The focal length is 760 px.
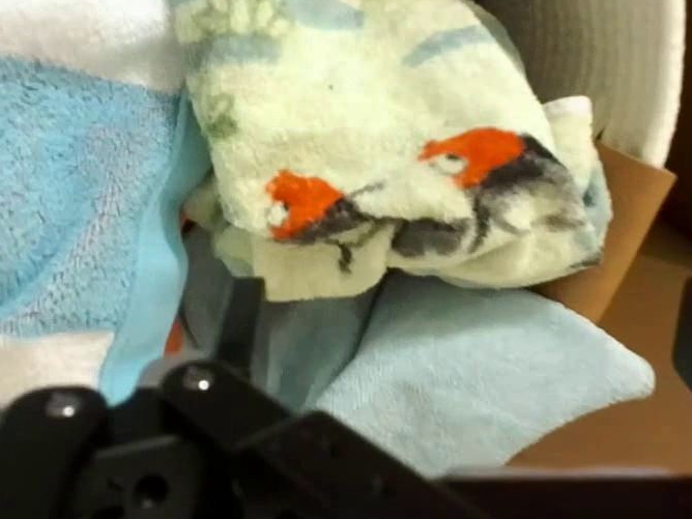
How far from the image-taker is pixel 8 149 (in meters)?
0.24

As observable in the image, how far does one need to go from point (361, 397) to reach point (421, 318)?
0.128ft

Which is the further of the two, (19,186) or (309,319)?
(309,319)

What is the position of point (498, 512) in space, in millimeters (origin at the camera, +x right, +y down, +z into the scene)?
(18, 29, 90)

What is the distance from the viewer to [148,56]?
0.845ft

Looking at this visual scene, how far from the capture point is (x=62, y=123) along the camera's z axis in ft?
0.81

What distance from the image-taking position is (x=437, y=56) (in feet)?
0.88

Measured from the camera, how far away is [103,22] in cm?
24.4

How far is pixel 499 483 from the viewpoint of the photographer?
98 mm

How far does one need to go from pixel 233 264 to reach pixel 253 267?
0.42 inches

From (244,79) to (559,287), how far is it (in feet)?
0.46

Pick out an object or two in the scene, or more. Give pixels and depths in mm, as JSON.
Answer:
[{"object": "pale blue cloth", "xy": [486, 369], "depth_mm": 286}]

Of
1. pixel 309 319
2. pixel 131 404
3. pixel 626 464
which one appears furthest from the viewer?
pixel 626 464

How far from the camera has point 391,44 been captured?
27.4 centimetres

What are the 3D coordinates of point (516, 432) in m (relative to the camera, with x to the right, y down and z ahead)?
(0.065, 0.066, 0.292)

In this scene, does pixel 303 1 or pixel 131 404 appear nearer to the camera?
pixel 131 404

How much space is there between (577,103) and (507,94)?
3.2cm

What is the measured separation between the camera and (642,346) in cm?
43.5
